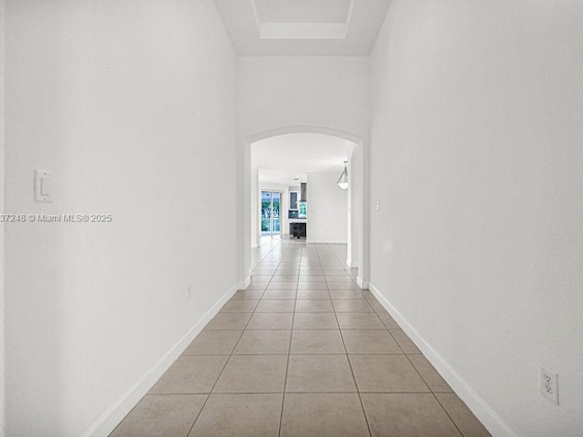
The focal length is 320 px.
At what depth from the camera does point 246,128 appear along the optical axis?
445 cm

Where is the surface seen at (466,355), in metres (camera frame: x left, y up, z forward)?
(-0.97, -0.76, 1.73)

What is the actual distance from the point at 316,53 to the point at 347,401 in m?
4.13

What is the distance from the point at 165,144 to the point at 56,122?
3.25 ft

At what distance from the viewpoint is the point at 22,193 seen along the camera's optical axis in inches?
45.4

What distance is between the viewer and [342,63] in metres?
4.40

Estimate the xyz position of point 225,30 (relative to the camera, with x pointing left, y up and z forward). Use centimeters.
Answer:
(77, 223, 387)

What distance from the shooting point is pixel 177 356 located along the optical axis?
241cm

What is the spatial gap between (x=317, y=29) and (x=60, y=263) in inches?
155

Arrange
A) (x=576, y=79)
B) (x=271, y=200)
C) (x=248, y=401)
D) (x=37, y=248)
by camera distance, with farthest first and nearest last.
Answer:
1. (x=271, y=200)
2. (x=248, y=401)
3. (x=37, y=248)
4. (x=576, y=79)

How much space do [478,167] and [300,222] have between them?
1247cm

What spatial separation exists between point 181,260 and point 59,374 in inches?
50.1

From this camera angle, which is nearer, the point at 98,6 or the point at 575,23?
the point at 575,23

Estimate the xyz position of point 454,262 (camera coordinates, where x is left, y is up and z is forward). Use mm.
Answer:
(-970, -264, 1872)

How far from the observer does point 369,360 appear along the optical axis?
231 centimetres

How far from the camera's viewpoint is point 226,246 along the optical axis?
13.1 feet

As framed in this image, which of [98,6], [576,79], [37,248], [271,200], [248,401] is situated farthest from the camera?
[271,200]

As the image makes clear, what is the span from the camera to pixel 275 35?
13.3 ft

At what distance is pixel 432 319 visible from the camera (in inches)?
86.9

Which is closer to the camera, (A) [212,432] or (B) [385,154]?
(A) [212,432]

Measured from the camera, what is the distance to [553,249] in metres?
1.11

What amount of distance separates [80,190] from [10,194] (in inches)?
11.7
